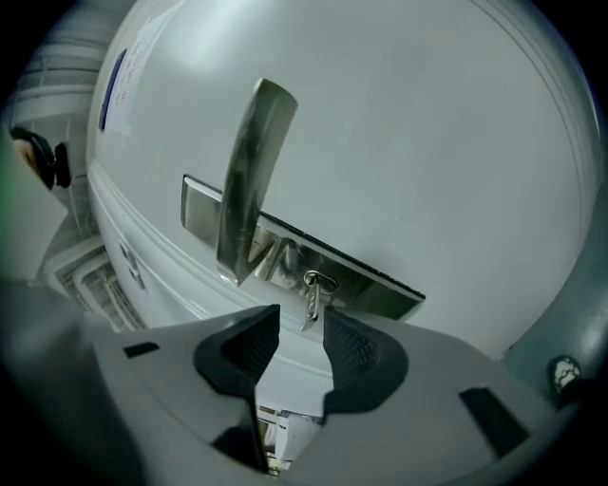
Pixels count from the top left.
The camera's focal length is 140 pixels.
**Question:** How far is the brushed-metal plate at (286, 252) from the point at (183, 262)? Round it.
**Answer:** Around 20 cm.

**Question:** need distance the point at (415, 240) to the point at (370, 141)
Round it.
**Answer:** Around 10 cm.

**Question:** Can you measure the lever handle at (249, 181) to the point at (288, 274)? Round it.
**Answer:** Around 11 cm.

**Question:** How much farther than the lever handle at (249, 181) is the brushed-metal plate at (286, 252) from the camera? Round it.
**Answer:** Around 7 cm.

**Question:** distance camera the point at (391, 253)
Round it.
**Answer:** Around 13 cm.

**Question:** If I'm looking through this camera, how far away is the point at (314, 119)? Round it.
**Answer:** Around 10 cm.

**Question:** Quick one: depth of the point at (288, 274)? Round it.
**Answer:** Around 15 cm.

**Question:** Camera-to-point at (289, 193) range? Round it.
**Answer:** Around 13 cm.

